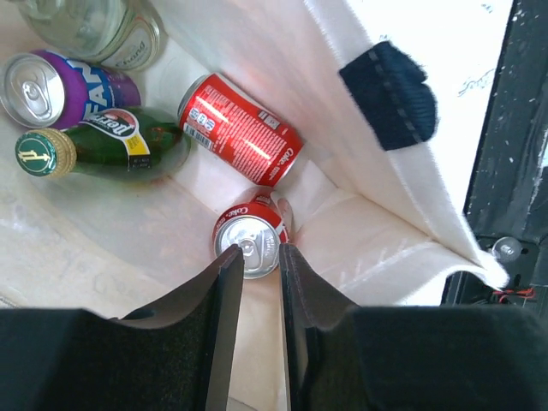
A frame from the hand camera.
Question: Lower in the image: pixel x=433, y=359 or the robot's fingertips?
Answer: Pixel x=433, y=359.

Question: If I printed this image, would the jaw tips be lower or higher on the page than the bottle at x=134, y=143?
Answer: Lower.

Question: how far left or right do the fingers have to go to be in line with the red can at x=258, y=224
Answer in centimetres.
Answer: Left by 0.7 cm.

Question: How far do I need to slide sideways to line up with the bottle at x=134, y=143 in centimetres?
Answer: Left by 10.0 cm.

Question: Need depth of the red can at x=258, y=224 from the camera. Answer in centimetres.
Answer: 26.5 cm.

